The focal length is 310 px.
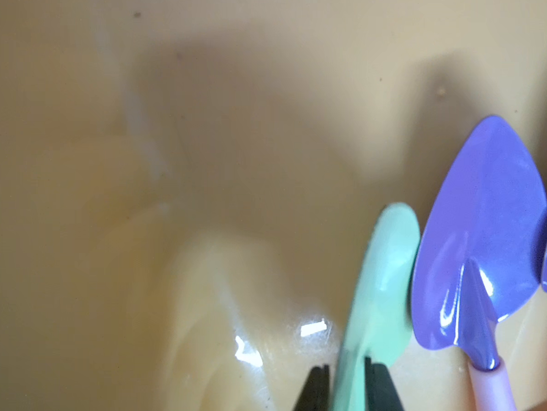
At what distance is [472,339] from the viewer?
127mm

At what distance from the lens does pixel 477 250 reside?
11.8 cm

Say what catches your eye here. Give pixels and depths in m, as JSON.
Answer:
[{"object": "boxed green shovel", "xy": [389, 279], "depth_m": 0.107}]

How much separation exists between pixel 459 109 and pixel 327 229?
2.67 inches

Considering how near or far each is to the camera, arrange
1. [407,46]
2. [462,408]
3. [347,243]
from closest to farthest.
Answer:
[407,46]
[347,243]
[462,408]

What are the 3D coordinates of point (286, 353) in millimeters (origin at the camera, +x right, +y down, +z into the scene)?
(7, 61, 135)

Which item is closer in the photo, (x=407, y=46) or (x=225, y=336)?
(x=407, y=46)

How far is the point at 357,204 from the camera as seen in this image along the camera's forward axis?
117 mm

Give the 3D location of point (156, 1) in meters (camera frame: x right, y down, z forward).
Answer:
(-0.032, -0.054, 0.099)

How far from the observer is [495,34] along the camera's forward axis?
0.100 meters

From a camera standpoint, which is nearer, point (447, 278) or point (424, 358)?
point (447, 278)

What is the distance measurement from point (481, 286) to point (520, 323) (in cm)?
4.5

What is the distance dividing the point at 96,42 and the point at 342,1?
0.239ft

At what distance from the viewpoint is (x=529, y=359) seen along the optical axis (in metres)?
0.145

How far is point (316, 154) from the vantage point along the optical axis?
0.112m

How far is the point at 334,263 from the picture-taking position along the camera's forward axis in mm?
124

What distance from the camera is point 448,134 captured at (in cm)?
11.0

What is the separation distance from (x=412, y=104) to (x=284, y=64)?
0.158 ft
